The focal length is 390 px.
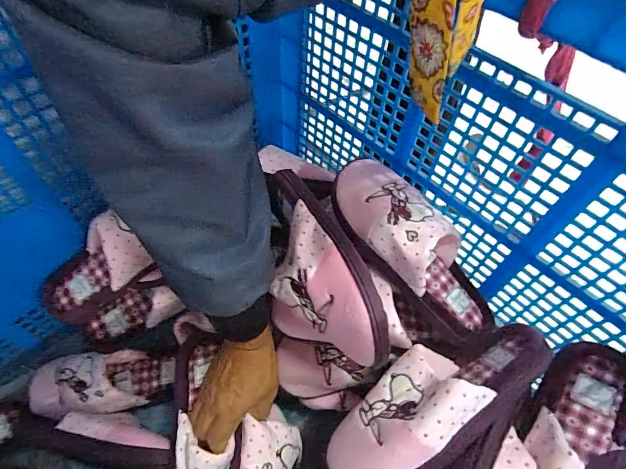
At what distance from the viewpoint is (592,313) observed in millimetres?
409

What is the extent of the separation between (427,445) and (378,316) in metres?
0.117

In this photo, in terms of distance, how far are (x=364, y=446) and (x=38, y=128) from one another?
0.442 metres

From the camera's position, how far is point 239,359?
426mm

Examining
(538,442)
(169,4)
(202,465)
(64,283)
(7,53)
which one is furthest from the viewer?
(64,283)

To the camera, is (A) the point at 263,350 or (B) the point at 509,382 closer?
(B) the point at 509,382

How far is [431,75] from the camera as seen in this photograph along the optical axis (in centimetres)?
24.1

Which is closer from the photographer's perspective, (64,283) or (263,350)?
(263,350)

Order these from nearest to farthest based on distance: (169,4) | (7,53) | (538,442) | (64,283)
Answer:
(169,4), (7,53), (538,442), (64,283)

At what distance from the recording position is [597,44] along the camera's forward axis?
28.0cm

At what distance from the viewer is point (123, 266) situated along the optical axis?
45.4cm

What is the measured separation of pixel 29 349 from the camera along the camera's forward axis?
1.784 feet

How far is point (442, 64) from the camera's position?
0.761ft

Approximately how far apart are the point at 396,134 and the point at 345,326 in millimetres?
241

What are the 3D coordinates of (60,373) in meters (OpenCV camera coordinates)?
(-0.359, 0.198, 0.539)

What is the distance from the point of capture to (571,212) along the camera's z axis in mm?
362

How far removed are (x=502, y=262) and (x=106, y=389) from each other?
0.534m

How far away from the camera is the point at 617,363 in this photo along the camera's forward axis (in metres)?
0.386

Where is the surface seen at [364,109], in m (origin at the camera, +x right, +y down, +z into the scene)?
(0.062, -0.155, 0.488)

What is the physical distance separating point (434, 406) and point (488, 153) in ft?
0.797

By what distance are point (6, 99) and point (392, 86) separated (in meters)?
0.379

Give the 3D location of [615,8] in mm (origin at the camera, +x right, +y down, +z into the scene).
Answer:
(196, -147, 263)

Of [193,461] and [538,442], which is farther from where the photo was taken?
[193,461]
